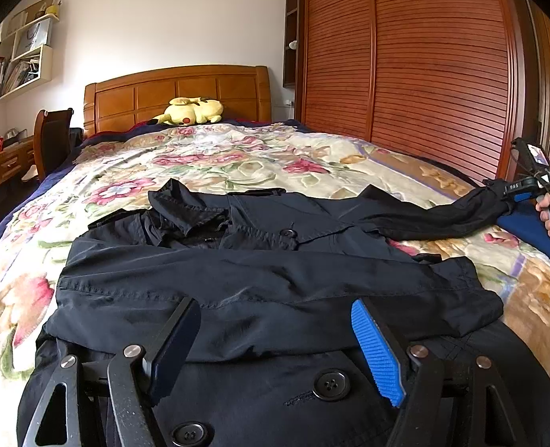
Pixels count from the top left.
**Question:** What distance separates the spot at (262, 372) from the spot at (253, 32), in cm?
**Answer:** The direct distance between the spot at (262, 372) and the spot at (253, 32) works out to 208.0 centimeters.

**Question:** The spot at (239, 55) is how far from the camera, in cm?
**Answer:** From where the picture was taken, the spot at (239, 55) is about 153.1 centimeters away.

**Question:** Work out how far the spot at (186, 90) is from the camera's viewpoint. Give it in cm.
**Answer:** The spot at (186, 90) is at a depth of 144.2 centimeters.

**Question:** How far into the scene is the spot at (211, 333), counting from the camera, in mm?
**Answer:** Looking through the camera, the spot at (211, 333) is about 177 millimeters away.

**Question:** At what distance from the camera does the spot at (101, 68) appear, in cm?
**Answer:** The estimated depth of the spot at (101, 68) from the camera is 115.4 centimeters.

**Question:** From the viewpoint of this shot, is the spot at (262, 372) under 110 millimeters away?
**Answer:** no

